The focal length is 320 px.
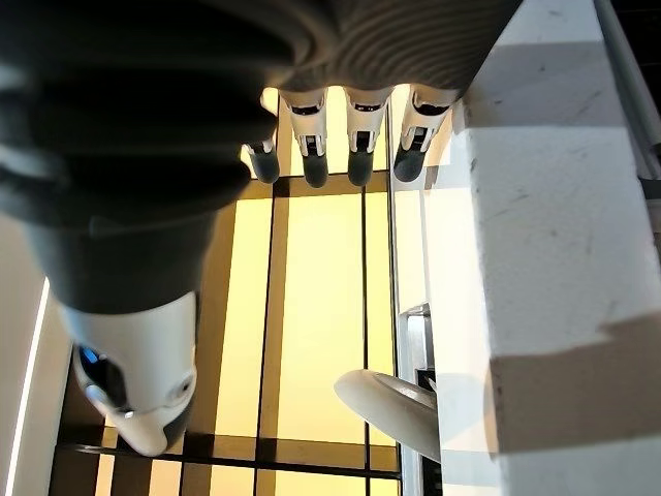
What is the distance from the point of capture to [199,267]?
0.232ft

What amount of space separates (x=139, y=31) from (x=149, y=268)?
37mm

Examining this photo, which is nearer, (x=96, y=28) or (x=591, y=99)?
(x=96, y=28)

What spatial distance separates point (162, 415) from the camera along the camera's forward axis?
0.269 ft

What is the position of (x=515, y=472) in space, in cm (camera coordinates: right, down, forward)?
(5.6, 5.8, 9.0)

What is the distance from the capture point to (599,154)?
0.104 m

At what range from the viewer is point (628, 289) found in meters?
0.096

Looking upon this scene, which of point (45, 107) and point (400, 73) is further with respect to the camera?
point (400, 73)

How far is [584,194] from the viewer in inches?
4.05

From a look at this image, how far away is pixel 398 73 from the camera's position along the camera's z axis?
8.1 cm

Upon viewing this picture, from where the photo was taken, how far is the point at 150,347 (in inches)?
2.76

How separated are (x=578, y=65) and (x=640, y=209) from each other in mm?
52

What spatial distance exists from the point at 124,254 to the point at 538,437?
4.38 inches

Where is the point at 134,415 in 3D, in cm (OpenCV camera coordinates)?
(-4.3, 3.7, 7.9)

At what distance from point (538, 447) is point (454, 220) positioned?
0.245ft

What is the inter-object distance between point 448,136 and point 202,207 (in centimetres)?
9.8

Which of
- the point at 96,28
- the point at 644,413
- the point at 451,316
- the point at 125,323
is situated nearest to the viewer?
the point at 96,28

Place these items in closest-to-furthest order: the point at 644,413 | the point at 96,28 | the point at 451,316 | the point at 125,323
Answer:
the point at 96,28, the point at 125,323, the point at 644,413, the point at 451,316

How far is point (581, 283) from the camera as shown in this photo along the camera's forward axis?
3.86 inches

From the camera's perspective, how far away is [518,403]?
0.093 meters

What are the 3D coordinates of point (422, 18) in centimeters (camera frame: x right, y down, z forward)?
(2.1, -4.8, 6.4)

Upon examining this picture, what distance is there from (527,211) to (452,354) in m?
0.066
